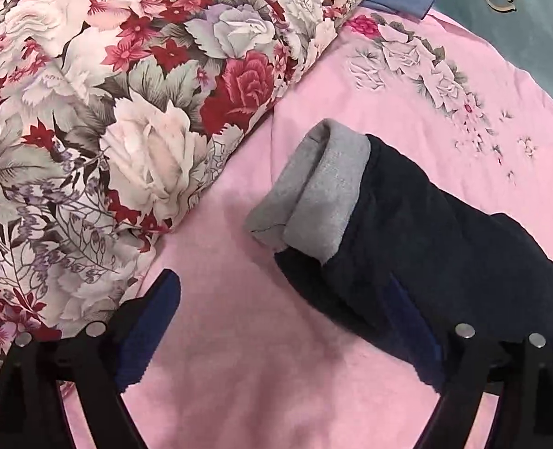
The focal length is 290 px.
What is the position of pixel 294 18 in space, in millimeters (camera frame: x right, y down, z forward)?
(15, -174, 196)

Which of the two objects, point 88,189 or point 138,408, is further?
point 138,408

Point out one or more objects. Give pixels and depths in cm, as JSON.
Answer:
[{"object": "pink sheet", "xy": [279, 387], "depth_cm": 16.9}]

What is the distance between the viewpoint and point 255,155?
0.777 ft

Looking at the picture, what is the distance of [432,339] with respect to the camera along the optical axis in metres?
0.07

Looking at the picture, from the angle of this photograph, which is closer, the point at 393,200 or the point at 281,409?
the point at 281,409

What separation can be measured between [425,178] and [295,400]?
0.20 m

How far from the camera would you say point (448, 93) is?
0.32 meters

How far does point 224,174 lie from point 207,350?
0.440 feet

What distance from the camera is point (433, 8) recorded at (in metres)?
0.40

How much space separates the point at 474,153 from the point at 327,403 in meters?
0.33

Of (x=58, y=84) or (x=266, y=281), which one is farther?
(x=266, y=281)

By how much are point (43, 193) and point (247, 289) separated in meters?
0.14

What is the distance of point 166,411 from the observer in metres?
0.14

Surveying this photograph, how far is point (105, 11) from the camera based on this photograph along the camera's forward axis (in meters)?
0.11

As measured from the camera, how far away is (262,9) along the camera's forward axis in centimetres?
16.9

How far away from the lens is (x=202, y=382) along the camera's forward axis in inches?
6.29

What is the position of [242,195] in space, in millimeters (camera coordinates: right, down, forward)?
(-26, -23, 221)
